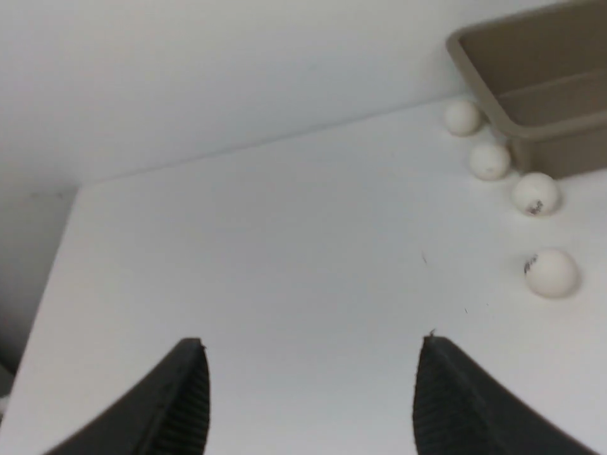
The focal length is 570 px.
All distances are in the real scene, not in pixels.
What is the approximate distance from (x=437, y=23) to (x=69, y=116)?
1.502ft

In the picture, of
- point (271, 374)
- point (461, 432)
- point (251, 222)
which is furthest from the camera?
point (251, 222)

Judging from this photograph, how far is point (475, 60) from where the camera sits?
0.673 m

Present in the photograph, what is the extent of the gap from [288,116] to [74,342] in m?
0.371

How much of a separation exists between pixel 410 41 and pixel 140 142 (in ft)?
1.189

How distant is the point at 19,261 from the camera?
876 mm

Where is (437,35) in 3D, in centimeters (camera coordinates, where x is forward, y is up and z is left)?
(67.6, 22.6, -15.7)

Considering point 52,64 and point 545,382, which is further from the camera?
point 52,64

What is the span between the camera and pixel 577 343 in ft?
1.465

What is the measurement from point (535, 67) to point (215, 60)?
378 mm

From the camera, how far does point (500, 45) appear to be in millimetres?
664

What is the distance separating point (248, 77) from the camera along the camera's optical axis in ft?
2.276

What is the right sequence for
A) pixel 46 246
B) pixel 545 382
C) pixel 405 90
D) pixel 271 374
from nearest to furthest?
pixel 545 382
pixel 271 374
pixel 405 90
pixel 46 246

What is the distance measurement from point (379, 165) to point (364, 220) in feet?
0.300

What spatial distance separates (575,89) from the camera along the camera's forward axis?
679mm

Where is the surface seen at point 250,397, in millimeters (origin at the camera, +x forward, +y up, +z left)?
(476, -142, 45)

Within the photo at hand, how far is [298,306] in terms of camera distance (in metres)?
0.534

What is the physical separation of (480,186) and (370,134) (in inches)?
6.52

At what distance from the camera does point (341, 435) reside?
434 millimetres

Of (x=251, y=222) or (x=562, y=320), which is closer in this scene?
(x=562, y=320)

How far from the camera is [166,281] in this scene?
600 millimetres

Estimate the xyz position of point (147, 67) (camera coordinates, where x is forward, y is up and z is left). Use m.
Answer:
(0.674, 0.189, 0.184)
